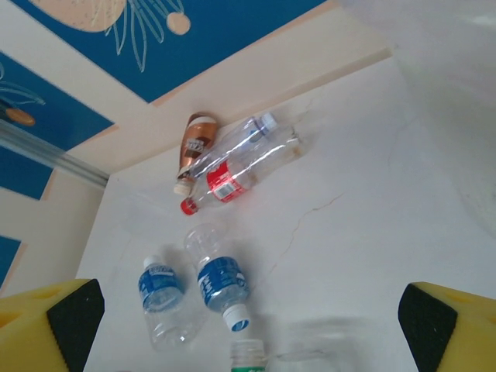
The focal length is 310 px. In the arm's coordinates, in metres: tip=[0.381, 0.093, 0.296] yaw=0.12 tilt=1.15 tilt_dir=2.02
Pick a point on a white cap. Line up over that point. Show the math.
White cap: at (236, 318)
Where the gripper would land: (424, 353)
Offset right in the image ≈ -0.193 m
Offset up in the image ≈ 0.044 m
Image right, in the arm's axes = (cos(yaw), sin(yaw)) = (cos(0.12), sin(0.12)) = (0.993, 0.120)
Image up, in the arm's axes = (-sin(yaw), cos(yaw)) = (-0.120, 0.993)
Move = offset right * image right + offset up * image up = -0.193 * (0.993, 0.120) + 0.044 * (-0.120, 0.993) = (-0.197, 0.021) m
Target = tip + move = (0.381, 0.093) + (-0.197, 0.021) = (0.184, 0.114) m
Distance to move = sqrt((-0.197)^2 + 0.021^2) = 0.198 m
Lined up already (within 0.02 m)? 0.198 >= 0.02, so no
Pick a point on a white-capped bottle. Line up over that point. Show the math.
White-capped bottle: at (222, 284)
Where the gripper would land: (424, 353)
Offset right in the image ≈ -0.204 m
Offset up in the image ≈ 0.083 m
Image right, in the arm's axes = (cos(yaw), sin(yaw)) = (cos(0.12), sin(0.12)) = (0.993, 0.120)
Image up, in the arm's axes = (-sin(yaw), cos(yaw)) = (-0.120, 0.993)
Move = offset right * image right + offset up * image up = -0.204 * (0.993, 0.120) + 0.083 * (-0.120, 0.993) = (-0.213, 0.058) m
Target = tip + move = (0.381, 0.093) + (-0.213, 0.058) = (0.168, 0.151) m
Distance to move = sqrt((-0.213)^2 + 0.058^2) = 0.221 m
Lined up already (within 0.02 m)? 0.221 >= 0.02, so no
